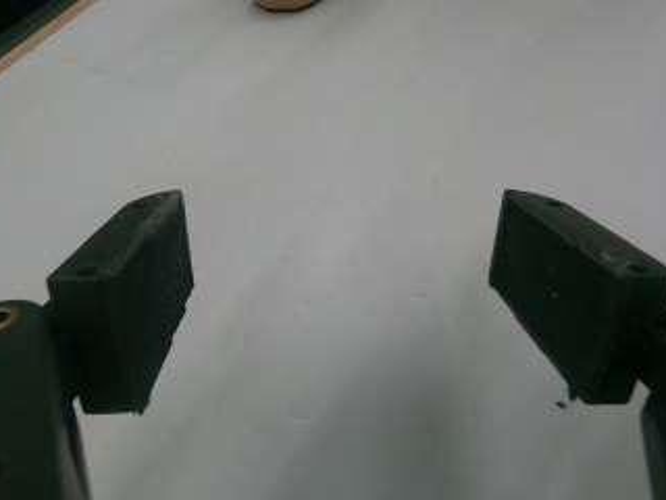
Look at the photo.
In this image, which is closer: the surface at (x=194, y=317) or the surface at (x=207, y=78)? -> the surface at (x=194, y=317)
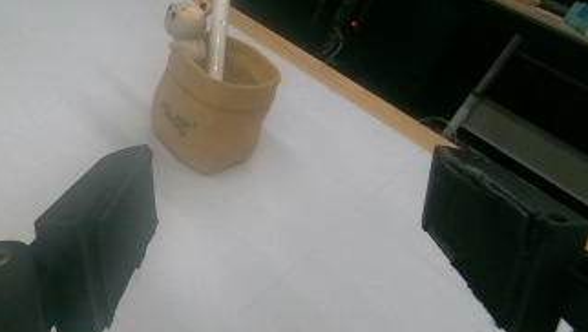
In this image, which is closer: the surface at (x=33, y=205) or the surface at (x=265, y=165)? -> the surface at (x=33, y=205)
